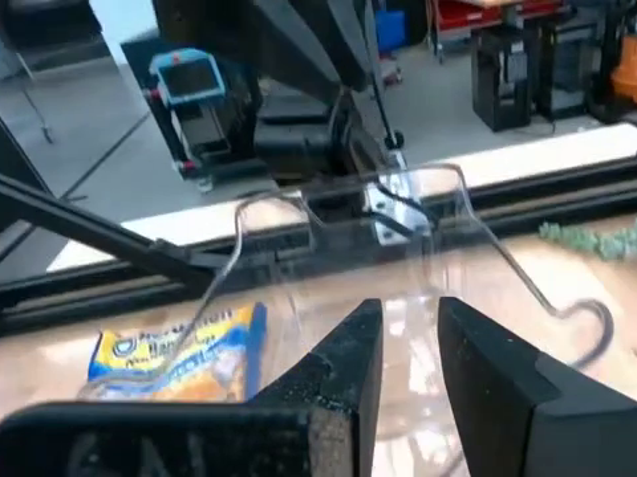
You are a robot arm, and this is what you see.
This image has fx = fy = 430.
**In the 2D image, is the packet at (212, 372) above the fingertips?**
no

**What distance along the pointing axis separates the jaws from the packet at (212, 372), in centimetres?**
14.9

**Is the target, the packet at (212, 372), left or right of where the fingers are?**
left

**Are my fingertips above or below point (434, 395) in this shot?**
above

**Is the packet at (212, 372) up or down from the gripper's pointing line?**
down

